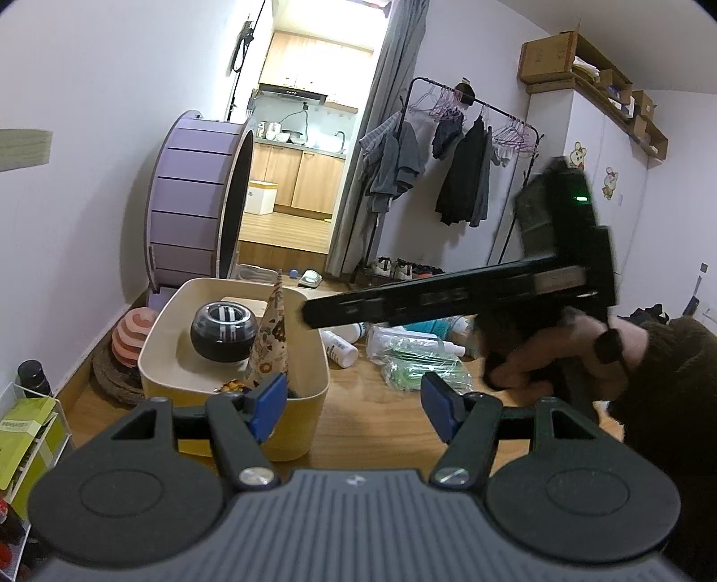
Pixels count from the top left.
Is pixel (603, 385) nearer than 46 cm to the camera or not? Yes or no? yes
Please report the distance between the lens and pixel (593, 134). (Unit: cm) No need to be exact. I'd say 176 cm.
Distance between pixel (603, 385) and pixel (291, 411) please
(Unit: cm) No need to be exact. ~22 cm
